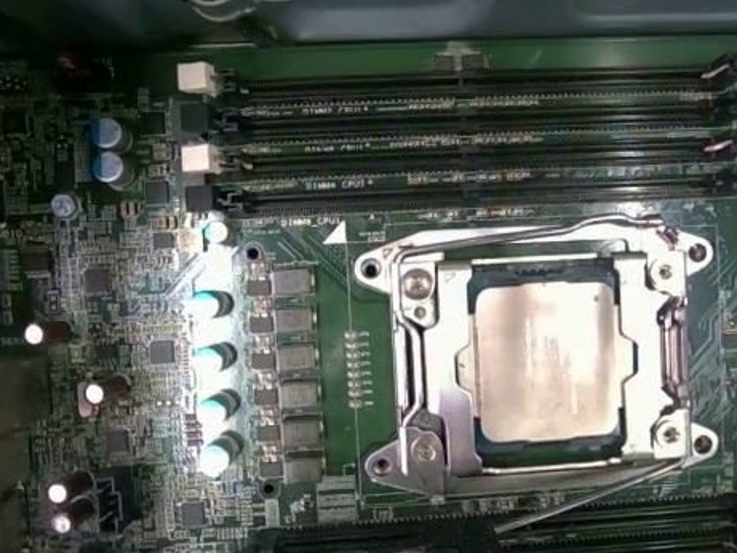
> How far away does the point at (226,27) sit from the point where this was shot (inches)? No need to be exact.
7
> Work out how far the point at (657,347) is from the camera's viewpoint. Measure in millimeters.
173
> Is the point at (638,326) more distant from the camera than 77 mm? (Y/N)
Y
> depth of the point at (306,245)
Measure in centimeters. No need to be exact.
18
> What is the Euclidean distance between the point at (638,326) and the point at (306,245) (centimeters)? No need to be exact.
10
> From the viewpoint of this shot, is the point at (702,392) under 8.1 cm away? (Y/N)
N
